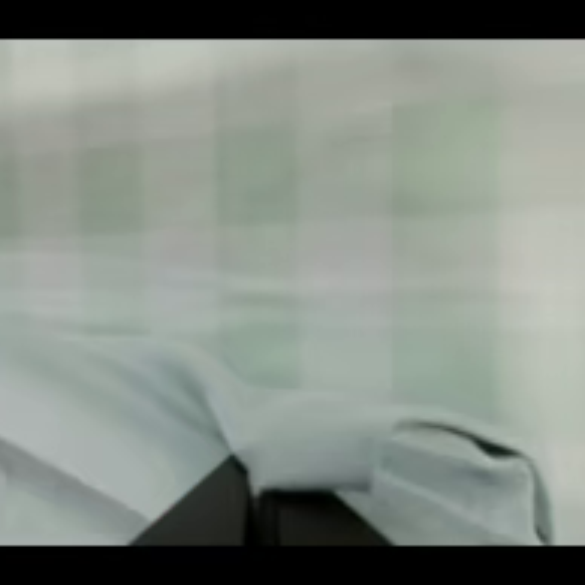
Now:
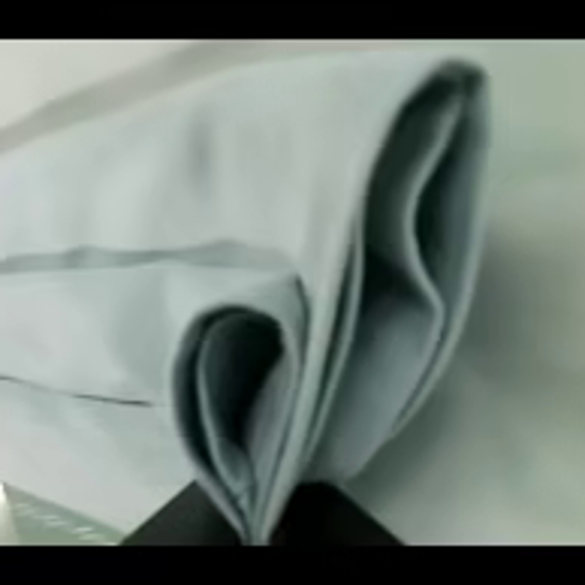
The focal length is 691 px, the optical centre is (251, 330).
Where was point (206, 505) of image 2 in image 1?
on the gripper
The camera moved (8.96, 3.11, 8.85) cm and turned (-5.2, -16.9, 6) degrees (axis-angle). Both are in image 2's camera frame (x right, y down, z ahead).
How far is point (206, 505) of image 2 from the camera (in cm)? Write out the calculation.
Match in image 1: it moves with the camera, so can't triangulate
Depth ≈ 14.8 cm
